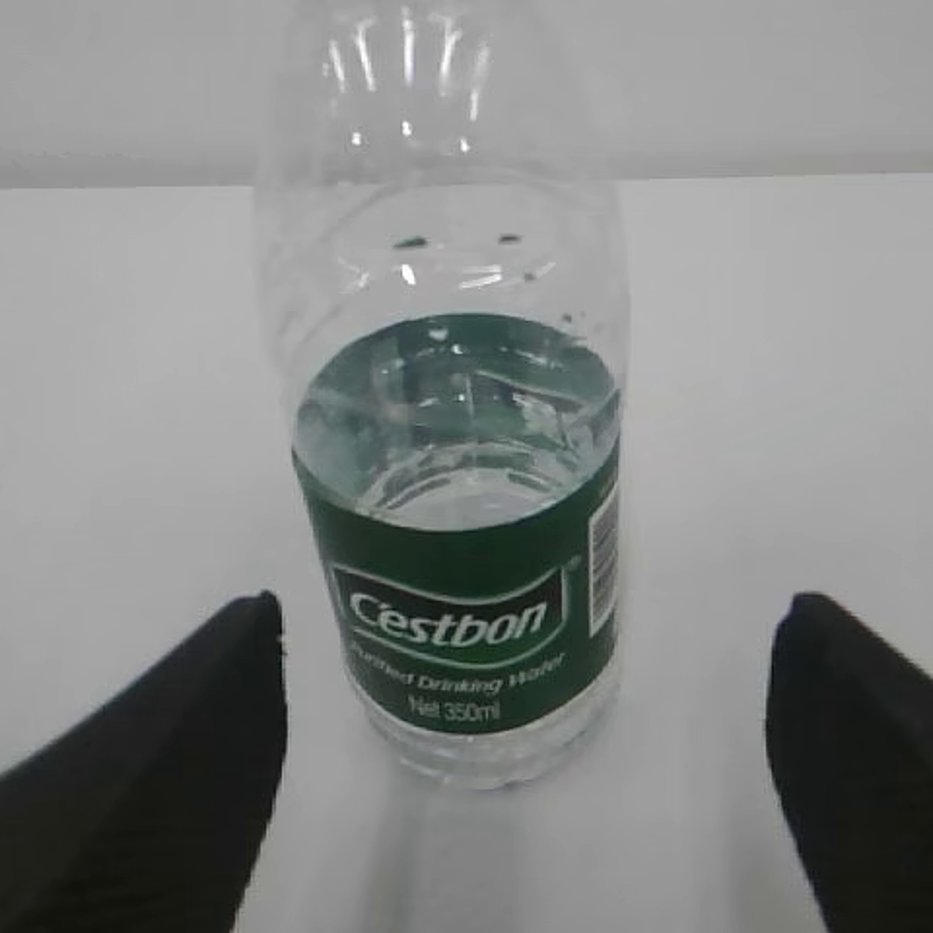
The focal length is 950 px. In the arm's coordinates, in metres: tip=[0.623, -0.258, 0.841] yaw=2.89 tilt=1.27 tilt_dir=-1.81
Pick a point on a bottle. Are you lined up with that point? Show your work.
Bottle: pixel (444, 290)
Spot straight below the gripper: (537, 906)
Error right in the picture ≈ -0.028 m
Error up in the picture ≈ 0.226 m
Picture right, in the arm's axes = (cos(yaw), sin(yaw)) = (cos(2.89), sin(2.89)) = (-0.969, 0.249)
Picture up, in the arm's axes = (-sin(yaw), cos(yaw)) = (-0.249, -0.969)
Move = error right · picture right + error up · picture up = -0.028 · (-0.969, 0.249) + 0.226 · (-0.249, -0.969) = (-0.029, -0.226) m
Goal = tip + move = (0.623, -0.258) + (-0.029, -0.226) = (0.594, -0.484) m
Distance to move = √((-0.029)² + (-0.226)²) = 0.228 m
Lined up (within 0.02 m)? 0.228 ≥ 0.02, so no
